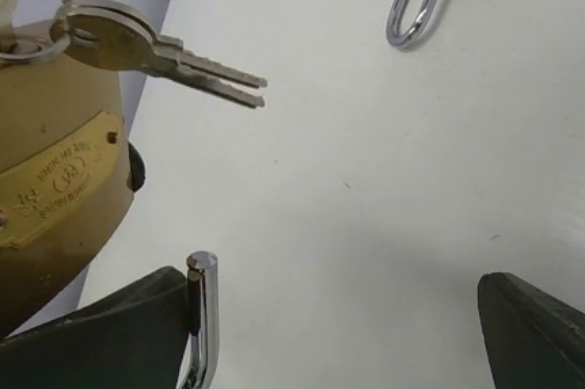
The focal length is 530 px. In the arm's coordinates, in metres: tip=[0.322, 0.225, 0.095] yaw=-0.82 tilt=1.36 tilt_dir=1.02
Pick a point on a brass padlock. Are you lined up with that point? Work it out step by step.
Brass padlock: at (25, 186)
Where the gripper would land if lowered straight down: (333, 282)
Gap right in the image ≈ 0.003 m
Gap up in the image ≈ 0.005 m
Image right, in the arm's axes = (cos(yaw), sin(yaw)) = (cos(-0.82), sin(-0.82)) = (0.682, -0.731)
Image up, in the arm's axes = (-sin(yaw), cos(yaw)) = (0.731, 0.682)
Move = gap right × image right + gap up × image up = 0.003 × (0.682, -0.731) + 0.005 × (0.731, 0.682) = (0.006, 0.001) m
New position = tip + move = (0.322, 0.225) + (0.006, 0.001) = (0.328, 0.226) m
Distance to move = √(0.006² + 0.001²) = 0.006 m
Lined up (within 0.02 m)? 0.006 < 0.02, so yes
